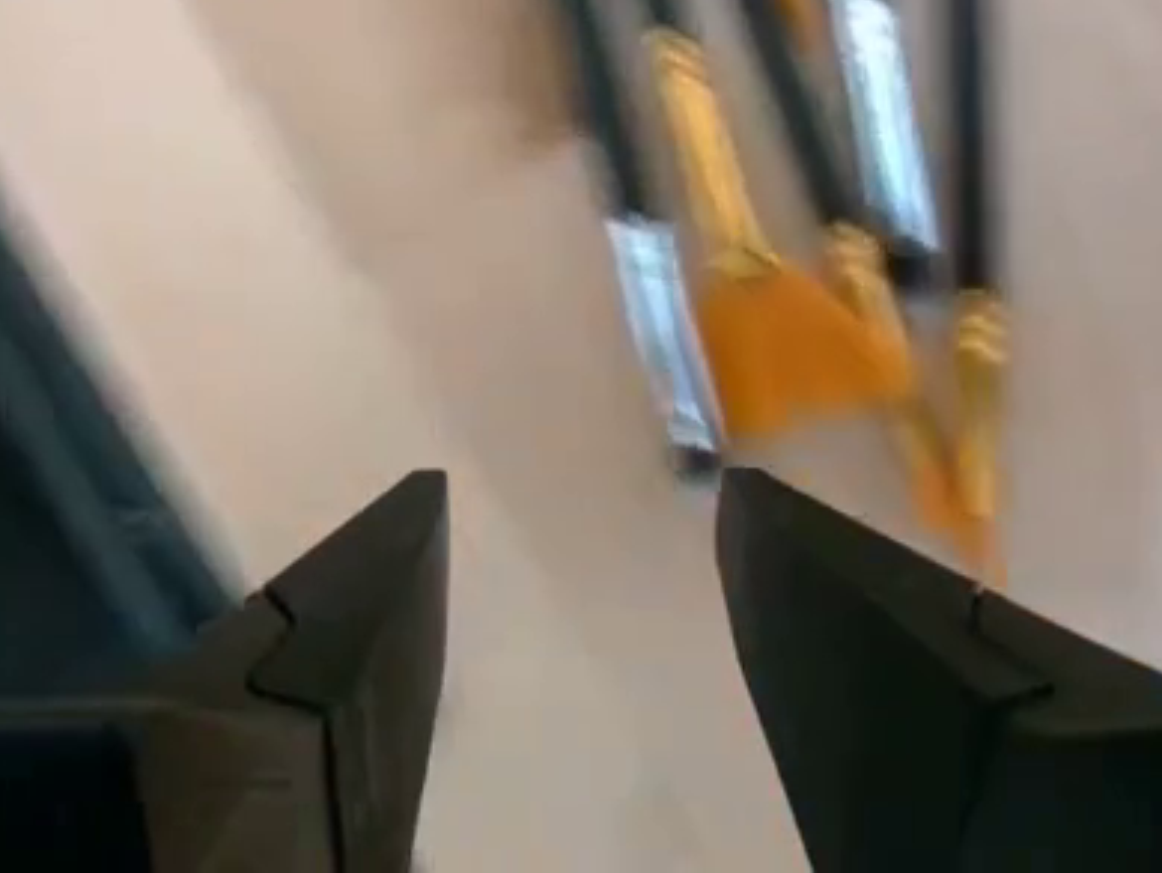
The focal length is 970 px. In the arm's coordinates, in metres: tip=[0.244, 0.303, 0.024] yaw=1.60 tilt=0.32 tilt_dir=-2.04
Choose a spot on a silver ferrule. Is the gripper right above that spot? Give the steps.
Silver ferrule: at (645, 236)
Spot straight below the gripper: (616, 437)
Error right in the image ≈ 0.004 m
Error up in the image ≈ 0.028 m
Image right, in the arm's axes = (cos(yaw), sin(yaw)) = (cos(1.60), sin(1.60)) = (-0.029, 1.000)
Image up, in the arm's axes = (-sin(yaw), cos(yaw)) = (-1.000, -0.029)
Move = error right × image right + error up × image up = 0.004 × (-0.029, 1.000) + 0.028 × (-1.000, -0.029) = (-0.028, 0.003) m
Goal = tip + move = (0.244, 0.303) + (-0.028, 0.003) = (0.216, 0.306) m
Distance to move = √((-0.028)² + 0.003²) = 0.028 m
Lined up (within 0.02 m)? 0.028 ≥ 0.02, so no
